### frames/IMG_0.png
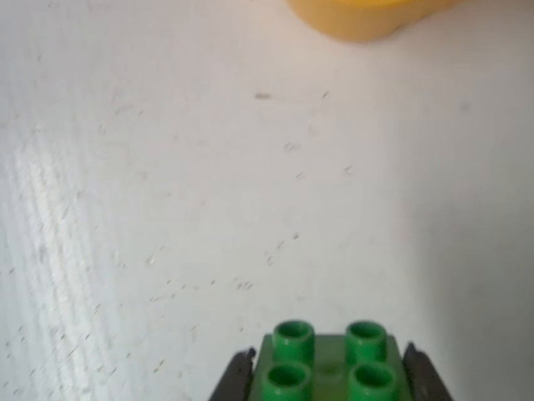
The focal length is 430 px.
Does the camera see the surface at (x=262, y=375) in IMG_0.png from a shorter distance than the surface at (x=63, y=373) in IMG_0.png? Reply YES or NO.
YES
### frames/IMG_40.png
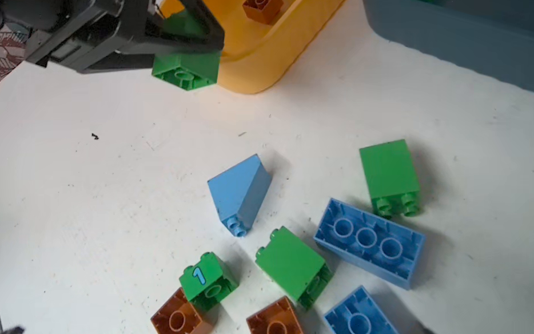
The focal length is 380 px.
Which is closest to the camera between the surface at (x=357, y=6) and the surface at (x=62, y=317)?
The surface at (x=62, y=317) is closer.
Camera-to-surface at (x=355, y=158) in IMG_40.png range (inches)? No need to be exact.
About 13 inches from the camera.
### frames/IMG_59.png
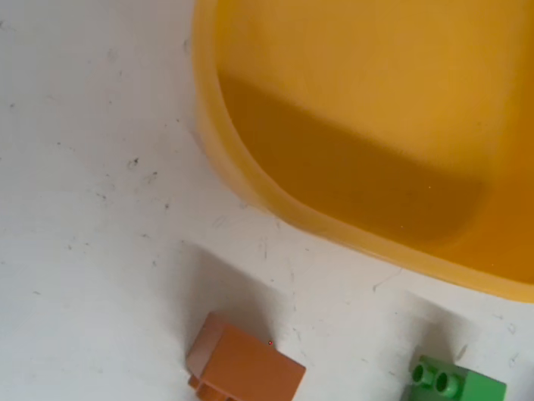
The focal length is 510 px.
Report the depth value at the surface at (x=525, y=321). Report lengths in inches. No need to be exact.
The depth is 9 inches.
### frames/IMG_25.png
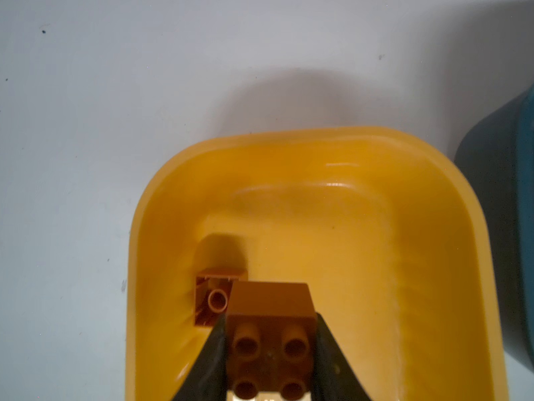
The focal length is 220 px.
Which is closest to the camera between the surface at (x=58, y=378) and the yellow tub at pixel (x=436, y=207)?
I'd say the yellow tub at pixel (x=436, y=207).
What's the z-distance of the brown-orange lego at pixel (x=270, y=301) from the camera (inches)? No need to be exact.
Depth: 3 inches.
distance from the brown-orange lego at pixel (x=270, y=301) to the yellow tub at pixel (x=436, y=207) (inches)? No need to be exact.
About 4 inches apart.
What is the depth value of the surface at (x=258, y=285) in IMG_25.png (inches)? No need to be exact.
I'd estimate 4 inches.
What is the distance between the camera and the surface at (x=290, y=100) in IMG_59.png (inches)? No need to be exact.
Around 8 inches.
